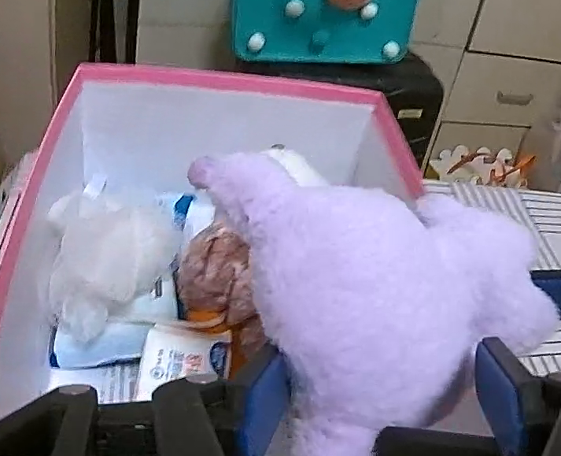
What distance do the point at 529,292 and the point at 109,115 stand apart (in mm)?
289

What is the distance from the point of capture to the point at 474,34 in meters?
1.14

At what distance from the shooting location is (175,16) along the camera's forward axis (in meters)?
1.00

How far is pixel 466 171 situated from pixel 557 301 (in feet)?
3.92

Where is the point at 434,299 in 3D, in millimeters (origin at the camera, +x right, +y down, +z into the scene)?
(39, 18, 145)

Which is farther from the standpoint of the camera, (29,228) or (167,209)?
(167,209)

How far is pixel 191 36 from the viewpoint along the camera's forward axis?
103.4 centimetres

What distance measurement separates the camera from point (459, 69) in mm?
1192

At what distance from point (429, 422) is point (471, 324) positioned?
0.094 ft

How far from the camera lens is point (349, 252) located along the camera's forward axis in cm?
14.8

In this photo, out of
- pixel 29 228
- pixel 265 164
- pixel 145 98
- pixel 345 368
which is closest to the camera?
pixel 345 368

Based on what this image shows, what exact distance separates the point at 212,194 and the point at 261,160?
0.02 meters

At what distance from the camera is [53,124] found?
29.8 centimetres

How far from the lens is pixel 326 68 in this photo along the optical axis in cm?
92.3

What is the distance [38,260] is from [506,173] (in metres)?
1.21

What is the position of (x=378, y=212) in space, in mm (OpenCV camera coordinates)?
(26, -4, 157)

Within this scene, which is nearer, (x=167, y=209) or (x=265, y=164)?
(x=265, y=164)

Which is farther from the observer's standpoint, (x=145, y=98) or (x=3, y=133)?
(x=3, y=133)

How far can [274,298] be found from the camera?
150 mm

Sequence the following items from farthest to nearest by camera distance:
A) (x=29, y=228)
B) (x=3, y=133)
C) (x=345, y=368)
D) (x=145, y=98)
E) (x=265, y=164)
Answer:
(x=3, y=133)
(x=145, y=98)
(x=29, y=228)
(x=265, y=164)
(x=345, y=368)

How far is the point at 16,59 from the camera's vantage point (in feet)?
3.63

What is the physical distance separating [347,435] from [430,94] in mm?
908

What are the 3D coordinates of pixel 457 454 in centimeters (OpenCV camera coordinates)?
(3.9, 5.2, 12.3)
